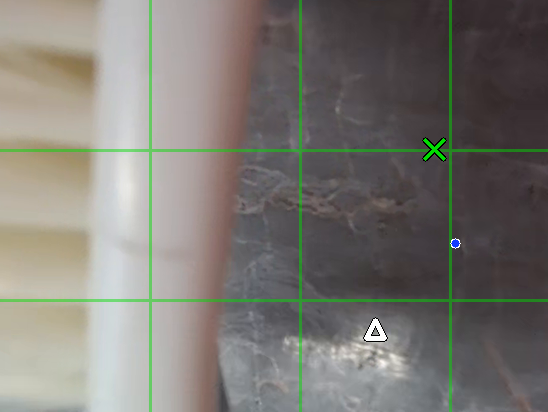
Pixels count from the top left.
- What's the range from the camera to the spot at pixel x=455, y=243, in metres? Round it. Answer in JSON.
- {"value_m": 0.14}
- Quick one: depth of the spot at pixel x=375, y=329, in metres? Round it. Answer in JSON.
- {"value_m": 0.14}
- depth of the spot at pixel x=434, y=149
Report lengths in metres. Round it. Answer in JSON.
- {"value_m": 0.13}
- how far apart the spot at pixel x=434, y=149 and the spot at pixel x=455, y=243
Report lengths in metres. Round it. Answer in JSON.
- {"value_m": 0.02}
